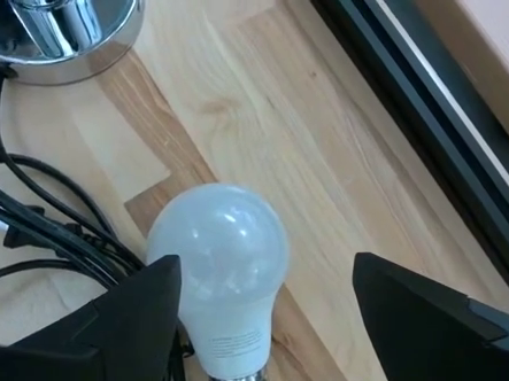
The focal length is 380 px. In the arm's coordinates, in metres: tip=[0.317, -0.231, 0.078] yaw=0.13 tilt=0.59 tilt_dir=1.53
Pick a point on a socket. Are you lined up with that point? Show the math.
Socket: pixel (47, 33)
Going straight down, the gripper lands at: (261, 271)
Gap right in the image ~ -0.096 m
Gap up in the image ~ 0.110 m
Image right, in the arm's axes = (cos(yaw), sin(yaw)) = (cos(0.13), sin(0.13)) = (0.992, 0.130)
Image up, in the arm's axes = (-sin(yaw), cos(yaw)) = (-0.130, 0.992)
Move = gap right * image right + gap up * image up = -0.096 * (0.992, 0.130) + 0.110 * (-0.130, 0.992) = (-0.110, 0.097) m
Goal = tip + move = (0.317, -0.231) + (-0.110, 0.097) = (0.207, -0.134) m
Distance to move = sqrt((-0.110)**2 + 0.097**2) = 0.147 m
Lined up (within 0.02 m)? 0.147 >= 0.02, so no
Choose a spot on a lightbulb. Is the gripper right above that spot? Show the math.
Lightbulb: pixel (221, 263)
Going straight down, the gripper lands at: (261, 271)
Gap right in the image ~ -0.015 m
Gap up in the image ~ 0.003 m
Image right, in the arm's axes = (cos(yaw), sin(yaw)) = (cos(0.13), sin(0.13)) = (0.992, 0.130)
Image up, in the arm's axes = (-sin(yaw), cos(yaw)) = (-0.130, 0.992)
Move = gap right * image right + gap up * image up = -0.015 * (0.992, 0.130) + 0.003 * (-0.130, 0.992) = (-0.015, 0.001) m
Goal = tip + move = (0.317, -0.231) + (-0.015, 0.001) = (0.302, -0.230) m
Distance to move = sqrt((-0.015)**2 + 0.001**2) = 0.015 m
Lined up (within 0.02 m)? 0.015 < 0.02, so yes
